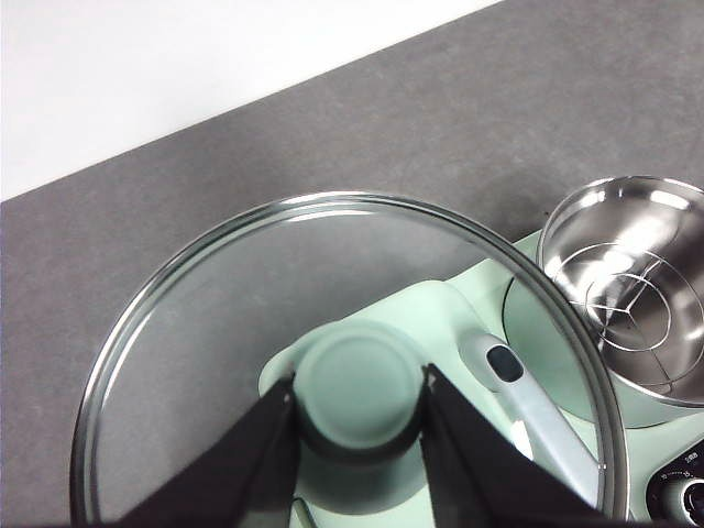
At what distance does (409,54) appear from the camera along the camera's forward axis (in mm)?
603

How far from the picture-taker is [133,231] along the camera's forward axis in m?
0.50

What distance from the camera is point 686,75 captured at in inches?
22.96

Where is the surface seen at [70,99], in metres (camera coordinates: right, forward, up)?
(-0.267, 0.463, 0.152)

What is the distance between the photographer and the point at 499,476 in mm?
75

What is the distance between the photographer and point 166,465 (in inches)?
15.20

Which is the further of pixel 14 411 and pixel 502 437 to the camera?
pixel 14 411

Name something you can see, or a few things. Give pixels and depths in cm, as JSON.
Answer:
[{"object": "chrome handle", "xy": [528, 407], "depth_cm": 29.4}, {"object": "open small steamer", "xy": [629, 297], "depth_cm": 39.8}]

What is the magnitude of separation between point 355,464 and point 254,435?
26 mm

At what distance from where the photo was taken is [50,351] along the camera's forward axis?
0.44 meters

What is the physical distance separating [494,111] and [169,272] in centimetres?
48.2

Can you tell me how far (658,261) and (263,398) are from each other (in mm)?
373

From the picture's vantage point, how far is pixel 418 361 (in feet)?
0.37

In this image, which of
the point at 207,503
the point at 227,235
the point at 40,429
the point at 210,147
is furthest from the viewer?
the point at 210,147

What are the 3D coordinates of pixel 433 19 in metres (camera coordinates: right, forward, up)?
(0.090, 0.618, 0.302)

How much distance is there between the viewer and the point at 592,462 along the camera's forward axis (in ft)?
0.92

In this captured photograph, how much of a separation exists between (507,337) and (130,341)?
0.30 meters

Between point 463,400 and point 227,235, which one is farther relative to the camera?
point 227,235
